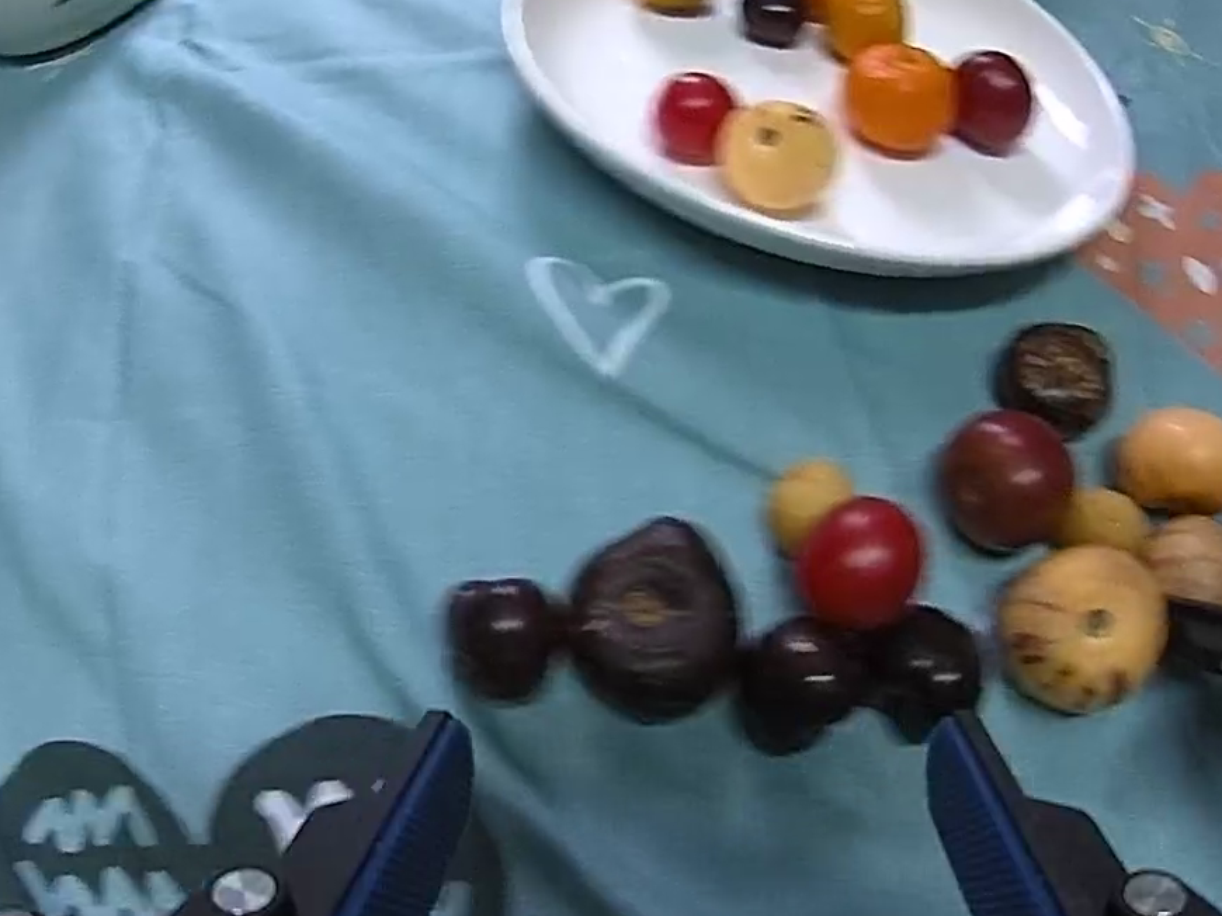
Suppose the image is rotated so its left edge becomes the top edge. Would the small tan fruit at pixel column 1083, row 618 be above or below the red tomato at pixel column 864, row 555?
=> below
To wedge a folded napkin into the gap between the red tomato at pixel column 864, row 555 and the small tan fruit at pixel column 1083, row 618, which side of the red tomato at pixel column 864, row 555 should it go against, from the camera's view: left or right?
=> right
